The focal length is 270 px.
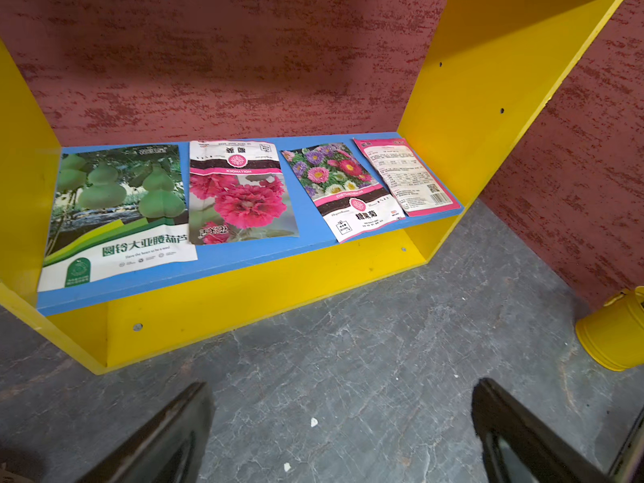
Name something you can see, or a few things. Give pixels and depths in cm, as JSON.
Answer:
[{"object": "pink hollyhock bag", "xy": [237, 196], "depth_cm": 32.8}, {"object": "green gourd bag", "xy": [116, 209], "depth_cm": 28.7}]

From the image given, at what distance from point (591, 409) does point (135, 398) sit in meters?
0.633

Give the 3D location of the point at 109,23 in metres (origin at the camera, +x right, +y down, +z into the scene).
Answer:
(-0.275, -0.266, 0.373)

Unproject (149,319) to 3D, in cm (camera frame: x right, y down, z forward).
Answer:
(-21.5, 9.2, 36.0)

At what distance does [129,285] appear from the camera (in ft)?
0.811

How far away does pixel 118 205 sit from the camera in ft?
0.953

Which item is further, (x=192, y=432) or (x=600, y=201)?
(x=600, y=201)

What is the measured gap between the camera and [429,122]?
438 mm

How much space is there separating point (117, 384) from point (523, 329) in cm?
60.6

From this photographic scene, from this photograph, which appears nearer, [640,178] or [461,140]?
[461,140]

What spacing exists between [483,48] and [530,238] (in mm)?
506

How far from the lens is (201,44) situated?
430 mm

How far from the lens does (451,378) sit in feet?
1.270

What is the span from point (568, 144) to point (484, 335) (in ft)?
1.439

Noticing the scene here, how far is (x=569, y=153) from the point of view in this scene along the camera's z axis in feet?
1.781

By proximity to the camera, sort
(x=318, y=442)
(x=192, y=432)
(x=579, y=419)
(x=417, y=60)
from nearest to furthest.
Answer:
(x=192, y=432) → (x=318, y=442) → (x=579, y=419) → (x=417, y=60)

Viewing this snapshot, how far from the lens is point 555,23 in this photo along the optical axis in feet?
0.862

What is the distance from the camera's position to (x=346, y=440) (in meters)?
0.321
